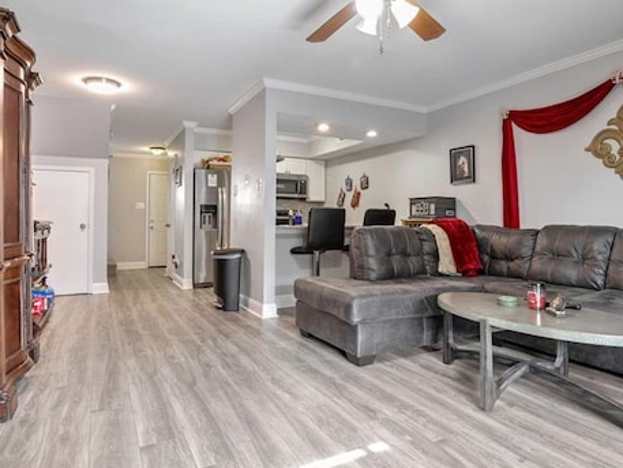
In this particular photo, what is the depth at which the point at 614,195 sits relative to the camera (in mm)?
3673

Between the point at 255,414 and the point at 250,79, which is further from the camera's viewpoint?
the point at 250,79

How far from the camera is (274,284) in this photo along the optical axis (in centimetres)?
469

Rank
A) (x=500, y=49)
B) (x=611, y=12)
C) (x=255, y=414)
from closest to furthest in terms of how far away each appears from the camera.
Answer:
(x=255, y=414)
(x=611, y=12)
(x=500, y=49)

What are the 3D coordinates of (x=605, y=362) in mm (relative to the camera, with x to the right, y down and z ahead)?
(1912, 833, 2648)

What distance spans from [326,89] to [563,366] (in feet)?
11.9

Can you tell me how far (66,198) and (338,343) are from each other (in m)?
4.55

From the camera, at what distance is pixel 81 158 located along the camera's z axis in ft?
18.5

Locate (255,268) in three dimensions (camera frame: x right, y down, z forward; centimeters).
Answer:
(-64, 39, 466)

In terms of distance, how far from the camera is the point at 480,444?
1890 millimetres

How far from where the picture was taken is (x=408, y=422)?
2106 millimetres

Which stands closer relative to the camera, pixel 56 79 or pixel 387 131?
pixel 56 79

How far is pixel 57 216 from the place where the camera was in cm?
555

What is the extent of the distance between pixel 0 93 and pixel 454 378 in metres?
3.10

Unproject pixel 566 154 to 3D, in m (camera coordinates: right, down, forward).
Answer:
(2.51, -0.78, 4.04)

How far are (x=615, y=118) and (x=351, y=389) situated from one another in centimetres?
334

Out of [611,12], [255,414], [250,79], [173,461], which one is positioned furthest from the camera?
[250,79]

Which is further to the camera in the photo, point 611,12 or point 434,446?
point 611,12

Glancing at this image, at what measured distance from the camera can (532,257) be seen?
12.5ft

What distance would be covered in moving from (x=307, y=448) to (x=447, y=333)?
1.52m

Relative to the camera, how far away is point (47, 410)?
222cm

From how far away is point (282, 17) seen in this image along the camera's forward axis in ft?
10.1

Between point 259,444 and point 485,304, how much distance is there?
5.16 feet
